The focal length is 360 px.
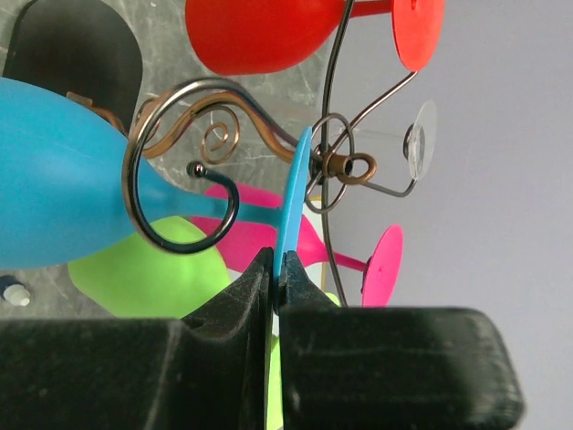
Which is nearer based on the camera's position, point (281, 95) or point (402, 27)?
point (402, 27)

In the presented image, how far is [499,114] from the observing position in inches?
21.30

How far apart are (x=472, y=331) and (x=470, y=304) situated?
0.61 m

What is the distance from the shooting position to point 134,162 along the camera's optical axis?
0.319ft

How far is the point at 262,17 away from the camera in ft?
0.79

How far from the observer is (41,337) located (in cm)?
3.4

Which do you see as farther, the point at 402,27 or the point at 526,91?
the point at 526,91

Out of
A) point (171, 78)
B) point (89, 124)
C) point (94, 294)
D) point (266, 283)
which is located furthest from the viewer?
point (171, 78)

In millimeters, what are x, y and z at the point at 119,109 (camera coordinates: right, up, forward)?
(-188, 119, 402)

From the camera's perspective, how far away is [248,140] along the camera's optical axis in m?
0.60

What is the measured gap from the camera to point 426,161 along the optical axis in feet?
0.96

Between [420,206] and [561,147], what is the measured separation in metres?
0.21

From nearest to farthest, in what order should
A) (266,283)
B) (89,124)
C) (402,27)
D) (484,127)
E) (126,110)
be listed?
(266,283)
(89,124)
(402,27)
(126,110)
(484,127)

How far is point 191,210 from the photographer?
0.15m

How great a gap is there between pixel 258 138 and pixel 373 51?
274 millimetres

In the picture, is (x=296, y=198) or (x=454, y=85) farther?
(x=454, y=85)

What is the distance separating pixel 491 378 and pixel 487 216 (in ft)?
1.97

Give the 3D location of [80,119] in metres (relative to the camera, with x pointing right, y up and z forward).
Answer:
(-0.081, 0.038, 0.141)

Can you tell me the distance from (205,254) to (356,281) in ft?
1.66

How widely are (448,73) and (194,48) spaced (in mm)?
469

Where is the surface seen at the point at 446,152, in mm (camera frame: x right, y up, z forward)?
(266, 103, 587)

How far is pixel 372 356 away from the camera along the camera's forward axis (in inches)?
1.23

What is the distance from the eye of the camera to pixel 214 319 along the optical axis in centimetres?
8.3
